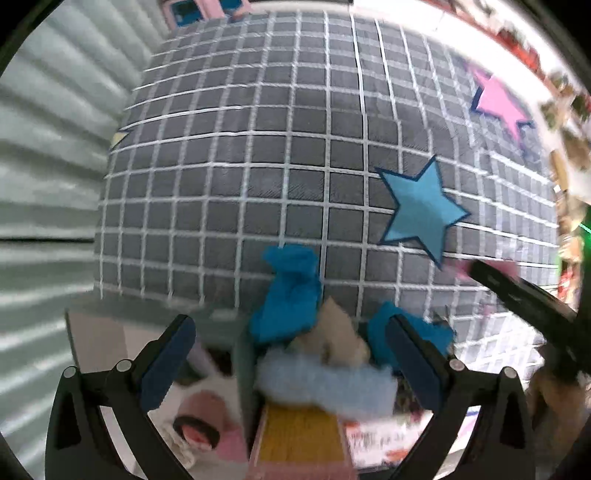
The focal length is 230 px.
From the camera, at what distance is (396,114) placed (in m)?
0.22

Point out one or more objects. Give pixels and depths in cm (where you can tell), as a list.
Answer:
- blue star [421,210]: 22.2 cm
- white box [96,339]
- red-striped roll [197,435]: 17.5 cm
- pink star [498,103]
- grey checked cover [258,166]: 23.0 cm
- pleated curtain [44,147]

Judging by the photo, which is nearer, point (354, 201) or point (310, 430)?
point (310, 430)

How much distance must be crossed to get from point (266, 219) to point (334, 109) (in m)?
0.15

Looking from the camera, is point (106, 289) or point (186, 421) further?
point (106, 289)

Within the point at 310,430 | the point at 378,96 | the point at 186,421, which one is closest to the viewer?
the point at 310,430

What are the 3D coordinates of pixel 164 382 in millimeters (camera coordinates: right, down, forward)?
(-50, 52, 69)

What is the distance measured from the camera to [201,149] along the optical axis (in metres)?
0.23

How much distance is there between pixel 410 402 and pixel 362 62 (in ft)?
1.38

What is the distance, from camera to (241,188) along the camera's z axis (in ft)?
0.76

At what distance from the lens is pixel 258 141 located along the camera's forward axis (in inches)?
9.03

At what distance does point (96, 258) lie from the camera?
0.785 feet

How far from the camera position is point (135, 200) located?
23.6cm

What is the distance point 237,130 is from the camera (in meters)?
0.23

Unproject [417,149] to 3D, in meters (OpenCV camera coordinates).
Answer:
(0.152, -0.122, 0.220)

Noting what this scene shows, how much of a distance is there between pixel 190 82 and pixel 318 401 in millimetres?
406

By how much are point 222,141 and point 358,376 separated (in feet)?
0.90

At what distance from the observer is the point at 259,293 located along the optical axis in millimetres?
229
